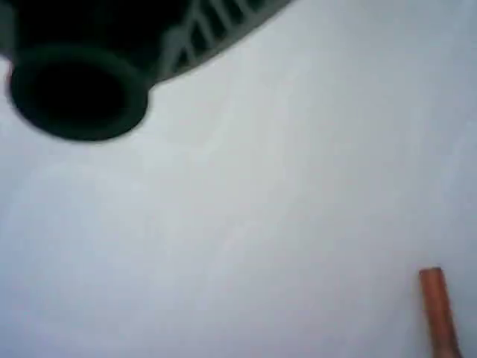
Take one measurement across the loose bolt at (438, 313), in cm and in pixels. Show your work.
Actual size ≈ 1.9 cm
Endpoints: (426, 316), (451, 311)
Size in pixels = √((451 - 426)² + (316 - 311)²) = 25 px
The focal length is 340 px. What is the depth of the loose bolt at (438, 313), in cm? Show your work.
Depth = focal length · actual size / size in pixels = 340 · 1.9 / 25 = 25.8 cm
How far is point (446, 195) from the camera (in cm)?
27.4
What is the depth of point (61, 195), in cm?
26.4
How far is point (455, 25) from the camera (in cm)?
26.2
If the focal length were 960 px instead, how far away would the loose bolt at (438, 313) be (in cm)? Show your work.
Depth = focal length · actual size / size in pixels = 960 · 1.9 / 25 = 73.0 cm
